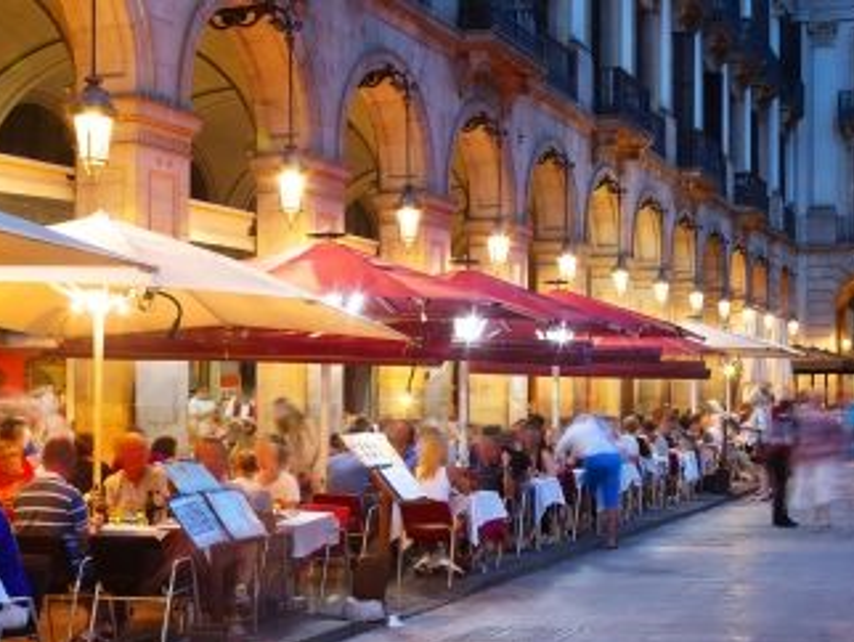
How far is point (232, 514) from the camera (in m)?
9.992
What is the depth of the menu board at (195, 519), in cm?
938.3
